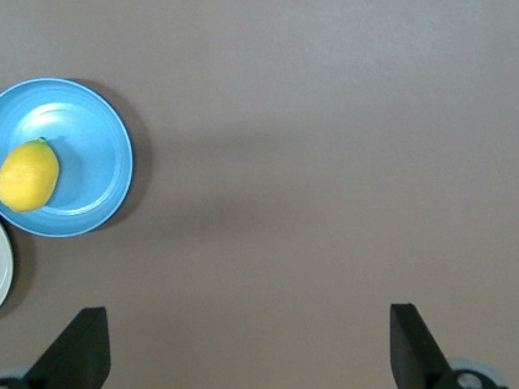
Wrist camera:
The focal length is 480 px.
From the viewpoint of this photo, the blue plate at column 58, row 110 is 59 cm away.
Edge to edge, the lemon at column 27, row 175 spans 6 cm.
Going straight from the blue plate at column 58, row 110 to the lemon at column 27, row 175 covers 9 cm.
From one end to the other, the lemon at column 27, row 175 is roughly 9 cm.
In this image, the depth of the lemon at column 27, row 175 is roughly 54 cm.
